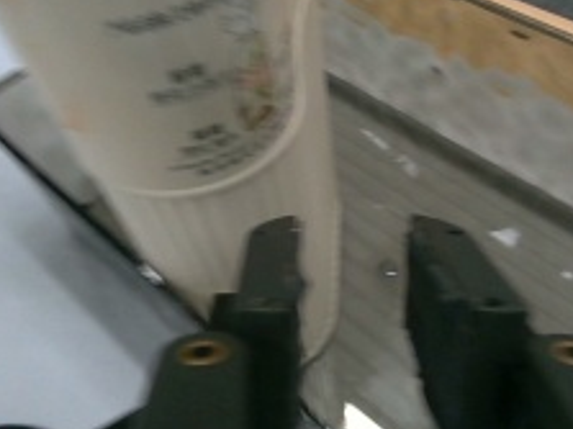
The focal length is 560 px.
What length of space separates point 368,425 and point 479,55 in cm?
14.6

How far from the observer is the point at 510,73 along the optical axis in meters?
0.211

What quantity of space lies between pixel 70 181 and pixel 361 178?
0.422 ft

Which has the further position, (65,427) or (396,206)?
(396,206)

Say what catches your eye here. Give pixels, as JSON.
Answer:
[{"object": "cream pump bottle", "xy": [186, 91]}]

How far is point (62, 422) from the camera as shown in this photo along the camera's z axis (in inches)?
8.16

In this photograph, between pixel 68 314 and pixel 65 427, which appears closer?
pixel 65 427

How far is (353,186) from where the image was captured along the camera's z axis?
0.829 ft

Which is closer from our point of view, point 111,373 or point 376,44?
point 111,373

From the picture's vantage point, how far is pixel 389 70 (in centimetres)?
26.3

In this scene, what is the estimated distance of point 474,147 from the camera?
0.827 feet

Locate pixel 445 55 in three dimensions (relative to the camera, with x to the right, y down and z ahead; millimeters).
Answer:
(66, -66, 230)

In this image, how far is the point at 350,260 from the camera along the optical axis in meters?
0.229

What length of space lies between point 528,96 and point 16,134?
0.184 m

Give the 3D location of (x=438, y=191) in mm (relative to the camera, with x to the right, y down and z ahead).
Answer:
(67, -10, 244)

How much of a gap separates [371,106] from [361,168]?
0.129 ft

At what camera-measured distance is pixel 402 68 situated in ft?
0.838

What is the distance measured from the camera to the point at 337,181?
0.256 m
